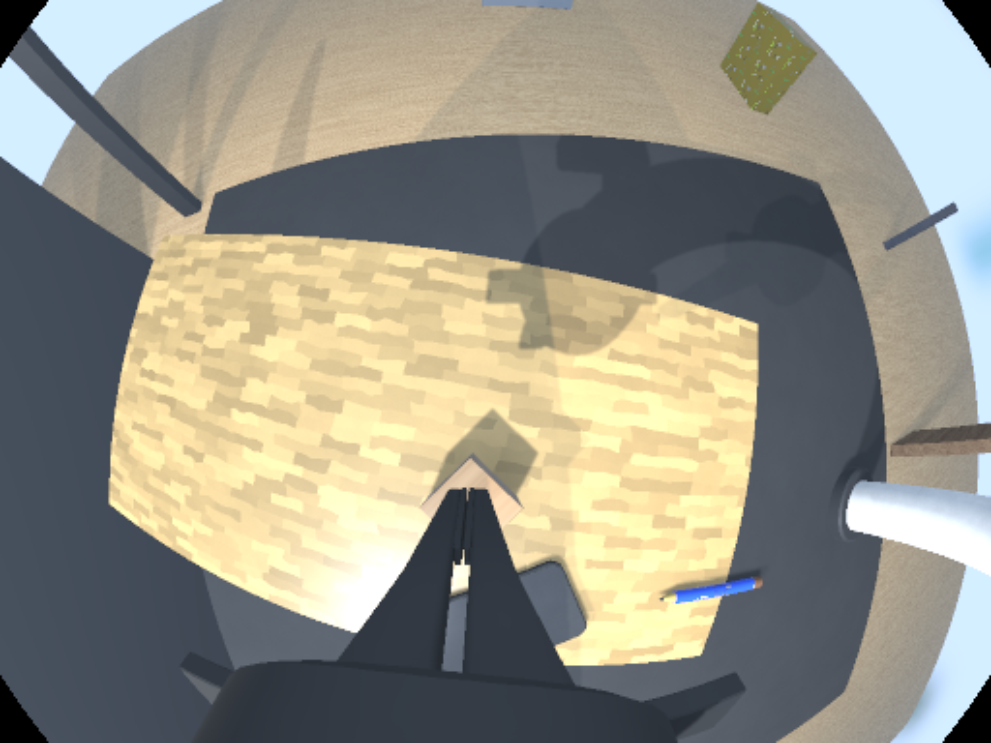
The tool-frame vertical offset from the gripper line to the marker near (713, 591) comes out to 0.160 meters down.
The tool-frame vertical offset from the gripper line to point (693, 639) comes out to 0.219 meters down.
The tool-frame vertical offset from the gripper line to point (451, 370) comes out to 0.026 meters up.
